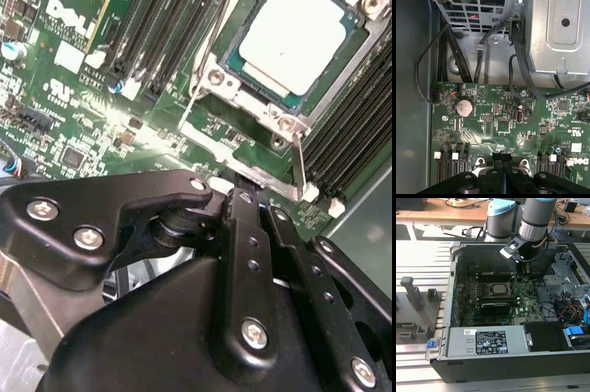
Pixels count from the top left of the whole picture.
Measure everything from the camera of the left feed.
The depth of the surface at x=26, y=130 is 199mm.
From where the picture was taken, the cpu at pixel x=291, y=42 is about 159mm away.
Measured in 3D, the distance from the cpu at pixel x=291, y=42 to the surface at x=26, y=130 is 159mm.
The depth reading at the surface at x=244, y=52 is 163mm.
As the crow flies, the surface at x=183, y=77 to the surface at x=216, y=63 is 20mm.
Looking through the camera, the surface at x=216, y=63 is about 171mm away.
